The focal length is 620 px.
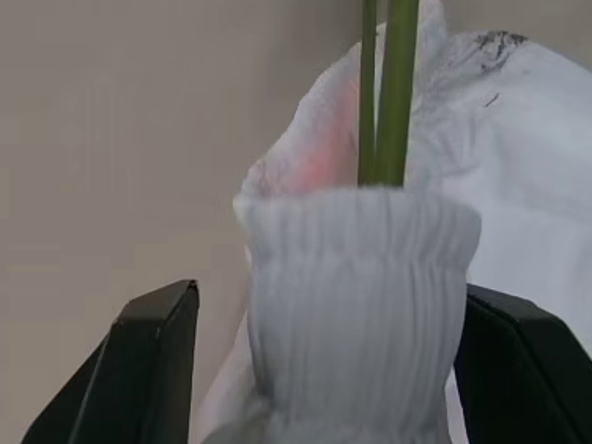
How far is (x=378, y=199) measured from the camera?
78 millimetres

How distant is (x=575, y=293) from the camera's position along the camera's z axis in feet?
0.701

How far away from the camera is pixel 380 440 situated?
0.072 meters

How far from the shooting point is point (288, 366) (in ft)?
0.246

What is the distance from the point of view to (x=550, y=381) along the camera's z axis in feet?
0.221

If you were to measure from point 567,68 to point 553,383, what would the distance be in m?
0.210

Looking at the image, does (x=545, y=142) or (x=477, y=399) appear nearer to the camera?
(x=477, y=399)

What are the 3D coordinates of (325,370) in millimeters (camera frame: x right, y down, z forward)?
(4, 18, 74)

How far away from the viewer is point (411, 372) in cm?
7.4

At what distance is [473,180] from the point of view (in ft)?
0.784

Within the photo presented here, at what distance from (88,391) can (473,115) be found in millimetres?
215

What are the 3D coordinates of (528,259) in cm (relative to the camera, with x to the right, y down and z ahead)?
(8.2, 1.3, 22.3)

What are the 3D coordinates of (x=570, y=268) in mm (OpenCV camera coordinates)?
(96, 16, 218)

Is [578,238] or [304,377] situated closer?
[304,377]

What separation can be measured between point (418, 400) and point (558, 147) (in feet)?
0.625

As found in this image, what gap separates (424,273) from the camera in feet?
0.256

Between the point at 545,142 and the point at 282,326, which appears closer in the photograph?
the point at 282,326

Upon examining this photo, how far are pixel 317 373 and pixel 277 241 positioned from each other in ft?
0.057

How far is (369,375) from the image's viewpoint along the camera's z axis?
0.073 metres

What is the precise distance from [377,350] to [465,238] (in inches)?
0.78
